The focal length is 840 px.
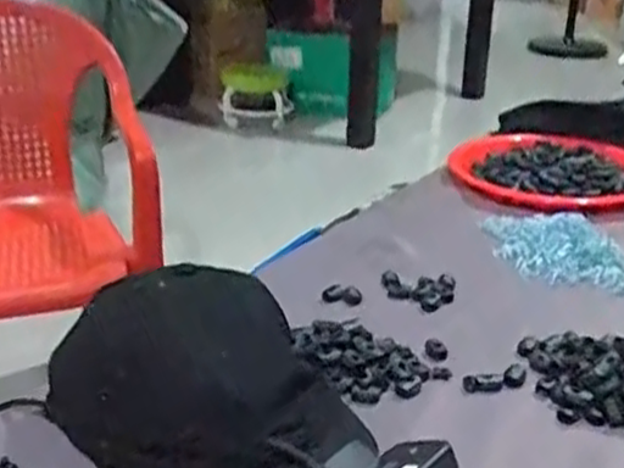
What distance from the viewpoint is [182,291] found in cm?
56.7

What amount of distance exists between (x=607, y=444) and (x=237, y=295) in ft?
0.936

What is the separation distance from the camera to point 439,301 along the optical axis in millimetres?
796

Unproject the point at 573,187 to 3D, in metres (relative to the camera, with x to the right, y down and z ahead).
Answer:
(0.331, -0.059, 1.058)

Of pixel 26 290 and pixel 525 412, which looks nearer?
pixel 525 412

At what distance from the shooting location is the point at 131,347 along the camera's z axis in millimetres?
570

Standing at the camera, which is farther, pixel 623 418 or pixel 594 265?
pixel 594 265

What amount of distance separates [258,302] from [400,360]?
15.2 cm

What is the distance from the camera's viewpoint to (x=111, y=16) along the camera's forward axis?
8.975 ft

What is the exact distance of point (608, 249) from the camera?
2.895ft

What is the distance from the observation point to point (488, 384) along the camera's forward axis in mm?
658

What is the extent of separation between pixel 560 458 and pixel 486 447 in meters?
0.051

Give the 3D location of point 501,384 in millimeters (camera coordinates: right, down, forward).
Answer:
(150, 119, 660)

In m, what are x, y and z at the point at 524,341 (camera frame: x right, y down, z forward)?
(0.182, 0.092, 0.713)

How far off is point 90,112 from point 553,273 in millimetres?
1832

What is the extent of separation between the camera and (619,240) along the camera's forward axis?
91.1 centimetres

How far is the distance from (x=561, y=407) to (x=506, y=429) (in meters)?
0.050

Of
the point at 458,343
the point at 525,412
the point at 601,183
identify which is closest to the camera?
the point at 525,412

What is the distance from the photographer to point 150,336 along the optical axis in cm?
57.1

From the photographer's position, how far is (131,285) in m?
0.562

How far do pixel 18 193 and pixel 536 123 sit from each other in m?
1.031

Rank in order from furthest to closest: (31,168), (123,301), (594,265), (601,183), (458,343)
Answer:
(31,168), (601,183), (594,265), (458,343), (123,301)
